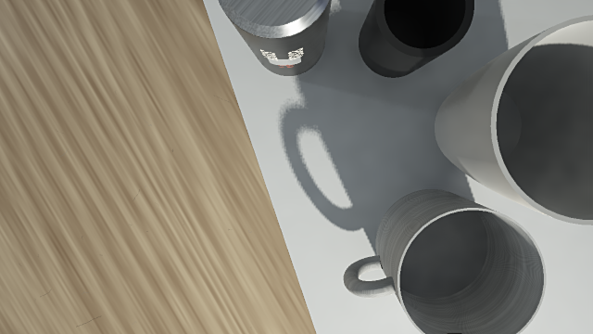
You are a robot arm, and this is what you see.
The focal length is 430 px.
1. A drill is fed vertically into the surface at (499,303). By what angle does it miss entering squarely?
approx. 90°
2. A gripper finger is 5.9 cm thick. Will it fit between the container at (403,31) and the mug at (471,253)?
yep
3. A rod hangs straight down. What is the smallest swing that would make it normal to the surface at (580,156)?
approx. 84°
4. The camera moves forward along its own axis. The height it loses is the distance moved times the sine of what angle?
approx. 85°
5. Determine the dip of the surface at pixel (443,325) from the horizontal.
approx. 90°
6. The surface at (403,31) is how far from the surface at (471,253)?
approx. 17.0 cm
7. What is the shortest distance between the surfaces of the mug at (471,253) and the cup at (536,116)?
approx. 0.9 cm
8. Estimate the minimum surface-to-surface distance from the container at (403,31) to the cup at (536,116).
approx. 1.9 cm
